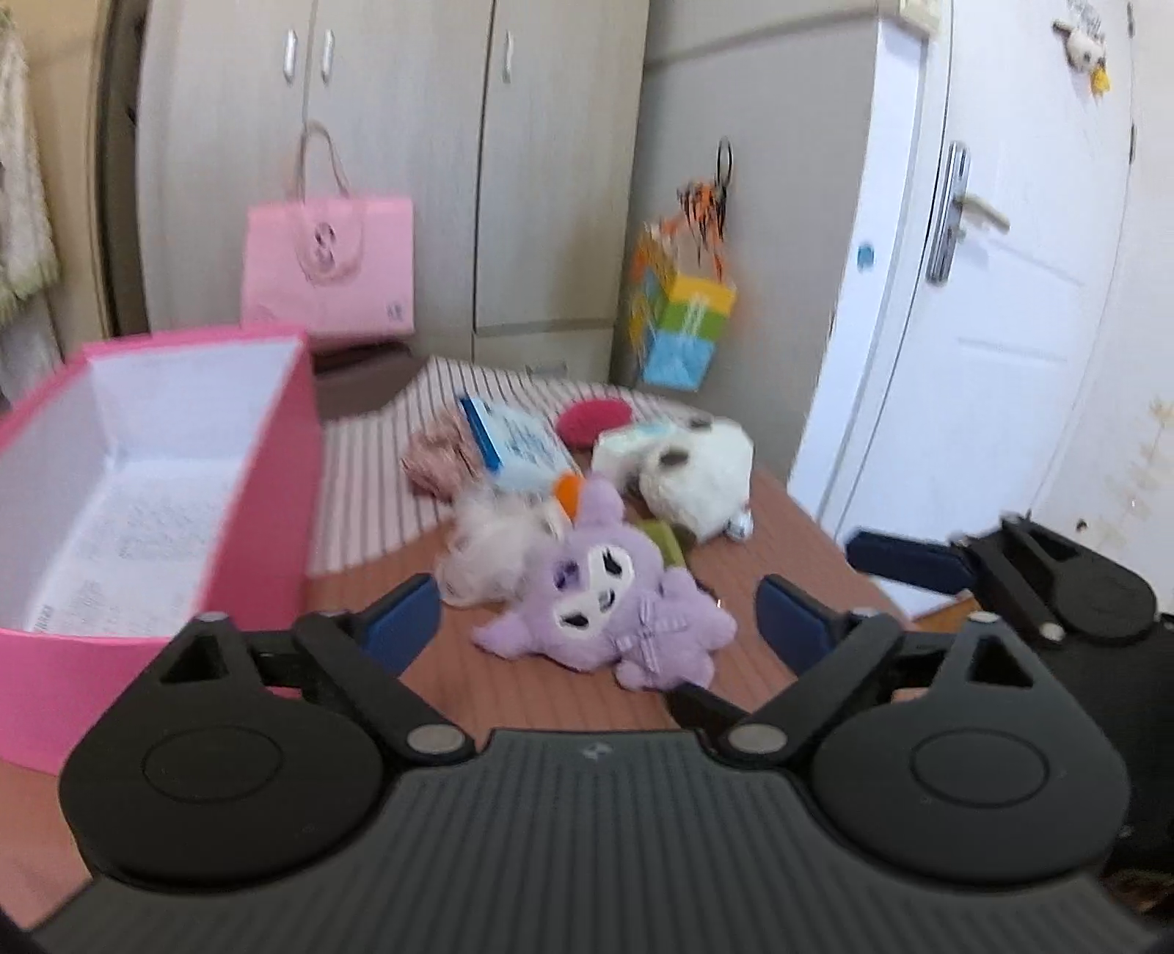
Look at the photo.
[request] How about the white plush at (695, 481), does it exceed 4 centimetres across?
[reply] Yep.
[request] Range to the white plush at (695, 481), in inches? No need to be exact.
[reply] It's about 14 inches away.
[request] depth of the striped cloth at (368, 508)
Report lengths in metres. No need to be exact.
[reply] Somewhere near 0.36 metres.
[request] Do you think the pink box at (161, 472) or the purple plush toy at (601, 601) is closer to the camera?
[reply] The purple plush toy is closer.
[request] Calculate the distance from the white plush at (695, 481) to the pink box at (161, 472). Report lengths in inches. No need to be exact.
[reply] The distance is about 16 inches.
